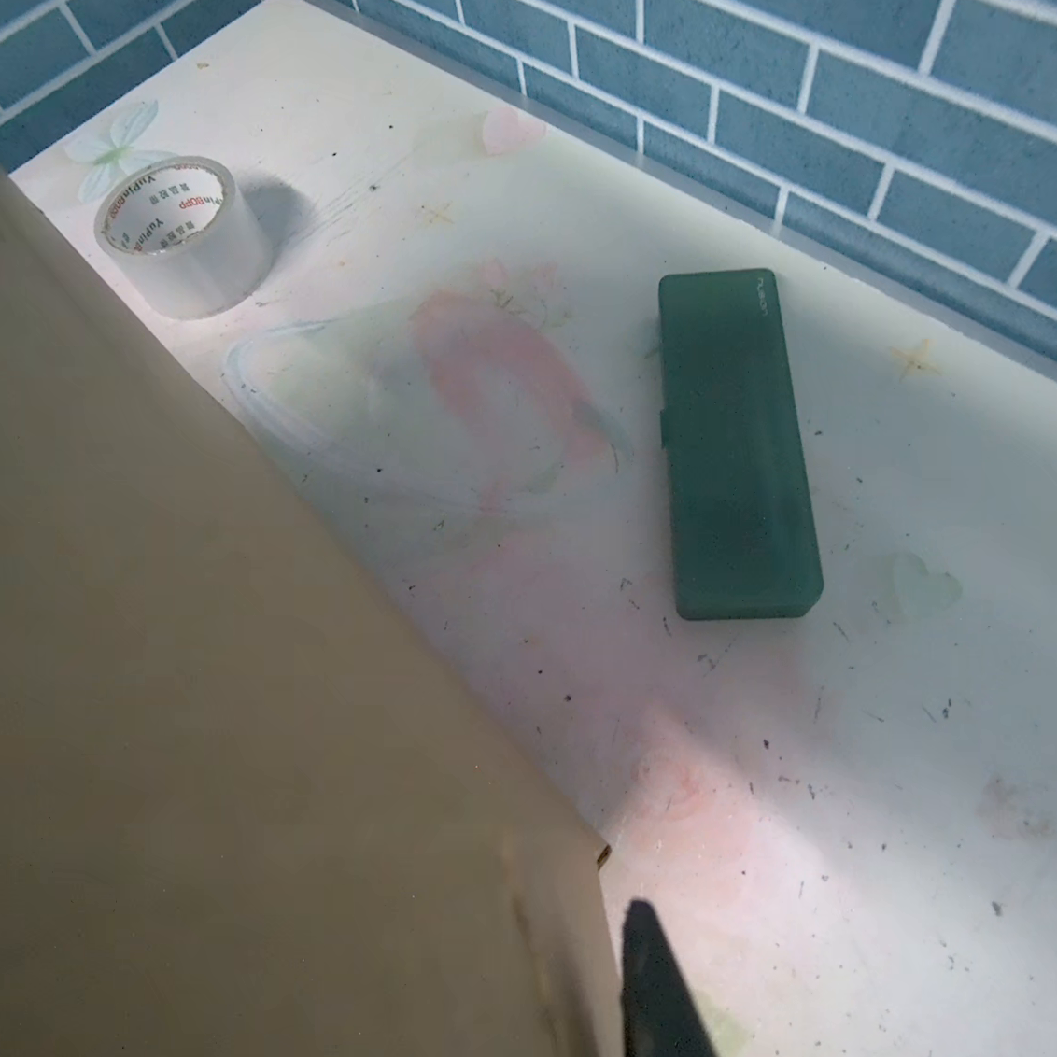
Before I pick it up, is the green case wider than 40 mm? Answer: yep
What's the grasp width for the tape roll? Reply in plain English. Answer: Somewhere near 86 mm.
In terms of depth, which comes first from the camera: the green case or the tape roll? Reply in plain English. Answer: Pretty sure it's the green case.
